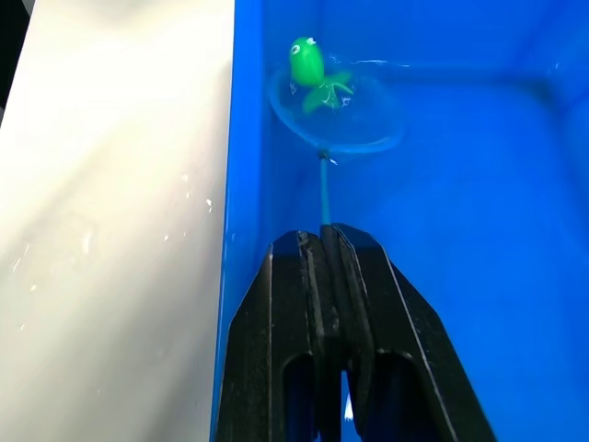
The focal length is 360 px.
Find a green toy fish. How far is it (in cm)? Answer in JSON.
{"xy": [307, 71], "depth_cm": 16.3}
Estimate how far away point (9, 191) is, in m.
0.200
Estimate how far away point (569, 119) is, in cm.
21.1
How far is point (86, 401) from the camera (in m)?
0.160
